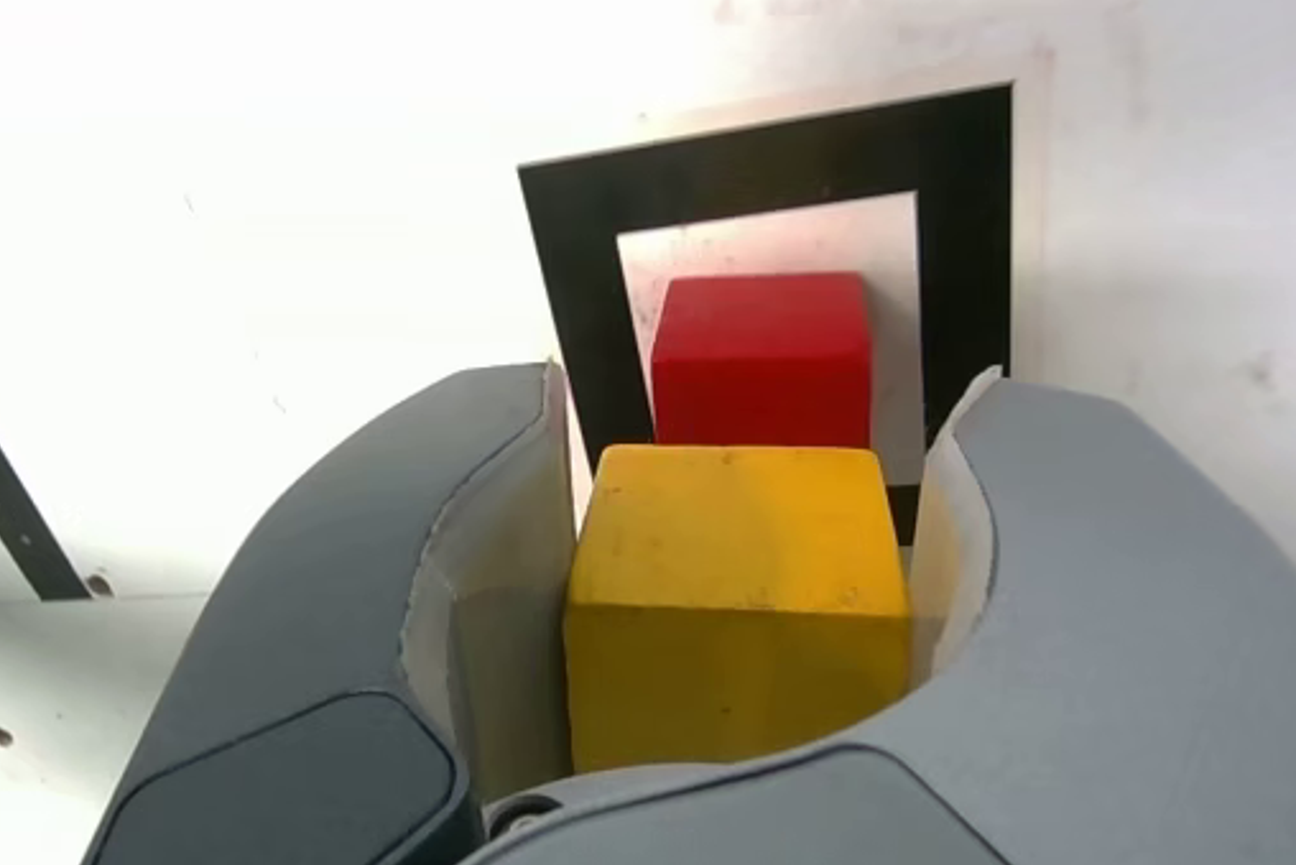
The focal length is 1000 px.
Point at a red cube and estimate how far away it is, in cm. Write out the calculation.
Location: (761, 361)
Edge pixels: (651, 361), (871, 361)
Apparent span = 871 − 651 = 220 px
True span ≈ 3.8 cm
Distance = focal length × true span ÷ apparent span = 1000 × 3.8 ÷ 220 = 17.3 cm
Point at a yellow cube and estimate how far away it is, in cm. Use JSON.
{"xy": [738, 623], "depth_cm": 11.1}
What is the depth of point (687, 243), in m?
0.212
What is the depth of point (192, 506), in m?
0.281
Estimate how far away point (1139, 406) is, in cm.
21.3
